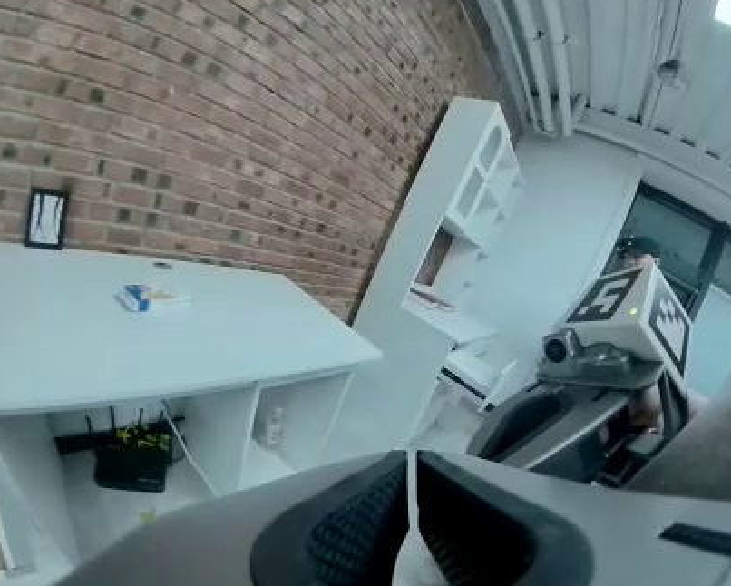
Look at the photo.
How far from the camera would you say the spot at (506, 273) is?
2.15 m.
How much distance separates the camera from the spot at (360, 77)?
0.99 m.
Checking: how far is the spot at (526, 98) from my camera right now?
1.77 m.
depth from camera for the spot at (639, 410)
0.11 m.
